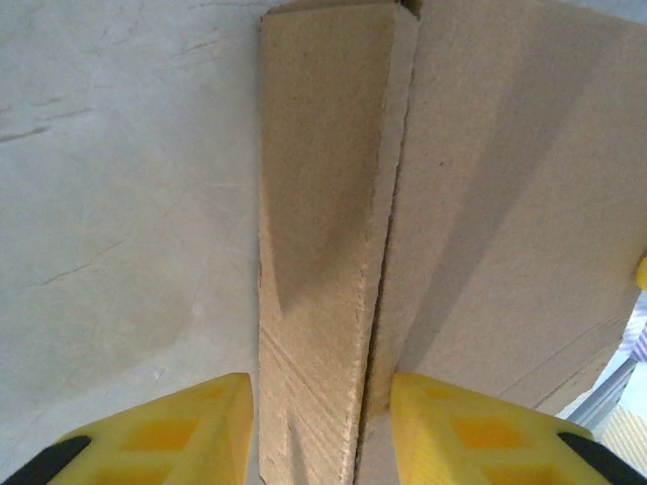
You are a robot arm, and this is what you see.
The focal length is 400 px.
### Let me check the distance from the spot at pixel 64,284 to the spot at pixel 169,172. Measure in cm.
3.1 cm

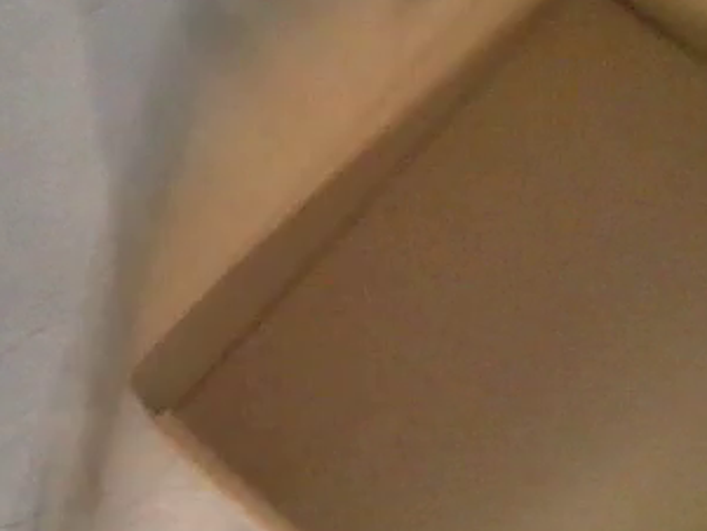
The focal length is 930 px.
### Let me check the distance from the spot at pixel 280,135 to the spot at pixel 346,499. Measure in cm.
10.2 cm

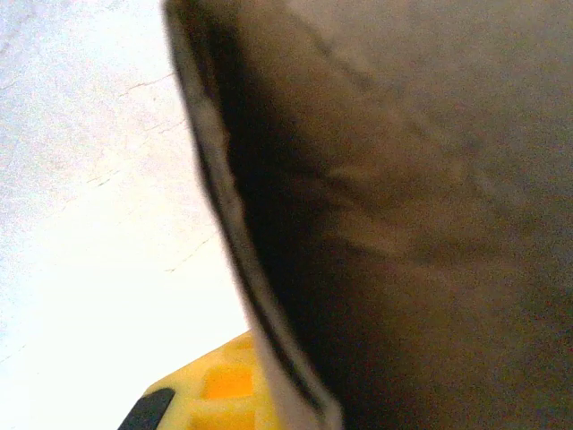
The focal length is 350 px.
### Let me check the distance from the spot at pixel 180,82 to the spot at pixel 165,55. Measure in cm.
1.9 cm

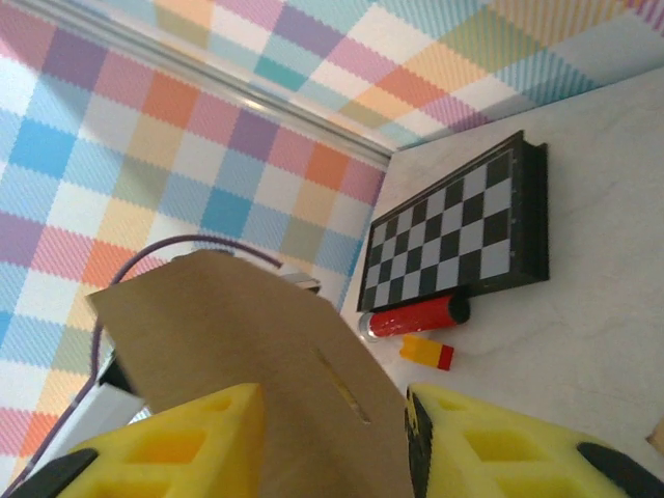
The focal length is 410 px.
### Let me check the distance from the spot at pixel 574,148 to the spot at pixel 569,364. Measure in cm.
24.0 cm

